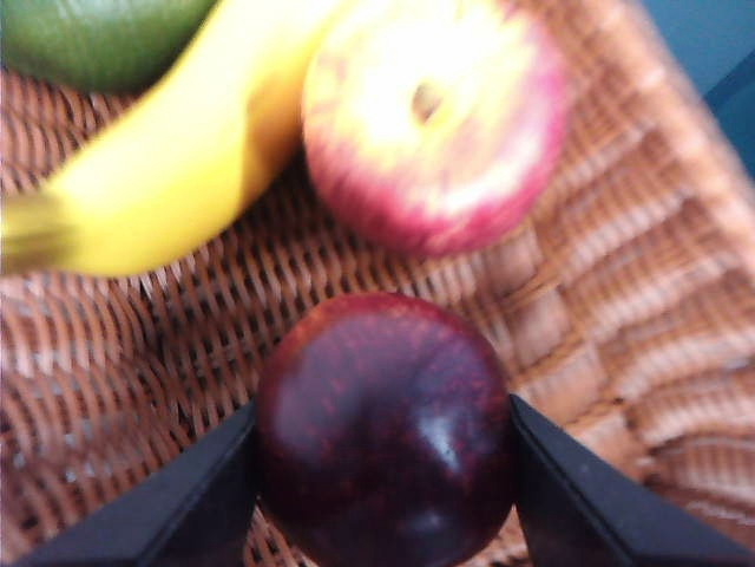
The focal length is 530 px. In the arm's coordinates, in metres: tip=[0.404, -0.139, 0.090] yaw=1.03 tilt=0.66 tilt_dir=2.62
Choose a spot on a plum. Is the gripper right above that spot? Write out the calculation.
Plum: pixel (383, 431)
Going straight down, the gripper lands at: (390, 412)
Offset right in the picture ≈ -0.001 m
Offset up in the picture ≈ -0.005 m
Picture right, in the arm's axes = (cos(yaw), sin(yaw)) = (cos(1.03), sin(1.03)) = (0.515, 0.857)
Picture up, in the arm's axes = (-sin(yaw), cos(yaw)) = (-0.857, 0.515)
Move = offset right × picture right + offset up × picture up = -0.001 × (0.515, 0.857) + (-0.005) × (-0.857, 0.515) = (0.004, -0.003) m
Goal = tip + move = (0.404, -0.139) + (0.004, -0.003) = (0.408, -0.142) m
Distance to move = √(0.004² + (-0.003)²) = 0.005 m
Lined up (within 0.02 m)? 0.005 < 0.02, so yes
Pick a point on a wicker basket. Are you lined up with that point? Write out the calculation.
Wicker basket: pixel (614, 295)
Going straight down, the gripper lands at: (390, 412)
Offset right in the picture ≈ 0.068 m
Offset up in the picture ≈ 0.036 m
Picture right, in the arm's axes = (cos(yaw), sin(yaw)) = (cos(1.03), sin(1.03)) = (0.515, 0.857)
Picture up, in the arm's axes = (-sin(yaw), cos(yaw)) = (-0.857, 0.515)
Move = offset right × picture right + offset up × picture up = 0.068 × (0.515, 0.857) + 0.036 × (-0.857, 0.515) = (0.004, 0.077) m
Goal = tip + move = (0.404, -0.139) + (0.004, 0.077) = (0.408, -0.062) m
Distance to move = √(0.004² + 0.077²) = 0.077 m
Lined up (within 0.02 m)? 0.077 ≥ 0.02, so no
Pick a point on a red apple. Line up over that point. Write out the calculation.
Red apple: pixel (431, 118)
Going straight down, the gripper lands at: (390, 412)
Offset right in the picture ≈ 0.010 m
Offset up in the picture ≈ 0.067 m
Picture right, in the arm's axes = (cos(yaw), sin(yaw)) = (cos(1.03), sin(1.03)) = (0.515, 0.857)
Picture up, in the arm's axes = (-sin(yaw), cos(yaw)) = (-0.857, 0.515)
Move = offset right × picture right + offset up × picture up = 0.010 × (0.515, 0.857) + 0.067 × (-0.857, 0.515) = (-0.052, 0.043) m
Goal = tip + move = (0.404, -0.139) + (-0.052, 0.043) = (0.352, -0.096) m
Distance to move = √((-0.052)² + 0.043²) = 0.067 m
Lined up before moving (within 0.02 m)? 0.067 ≥ 0.02, so no
